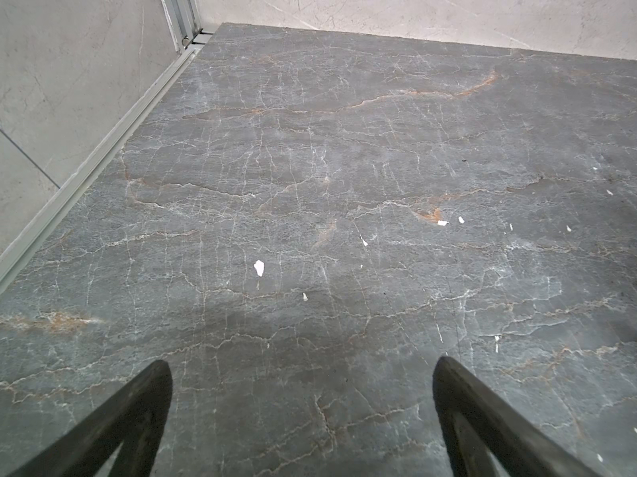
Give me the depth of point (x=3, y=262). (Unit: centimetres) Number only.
20.8
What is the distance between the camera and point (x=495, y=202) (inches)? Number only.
8.1
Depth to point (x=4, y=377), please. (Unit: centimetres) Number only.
13.1
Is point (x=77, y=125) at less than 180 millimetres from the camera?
No.
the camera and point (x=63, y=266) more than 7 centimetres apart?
Yes.
